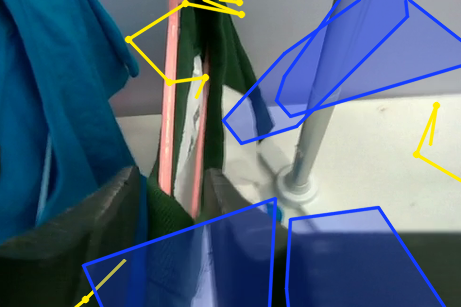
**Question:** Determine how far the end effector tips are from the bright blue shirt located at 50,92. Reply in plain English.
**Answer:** Straight-line range from the fingertips to the bright blue shirt located at 50,92: 13.0 centimetres.

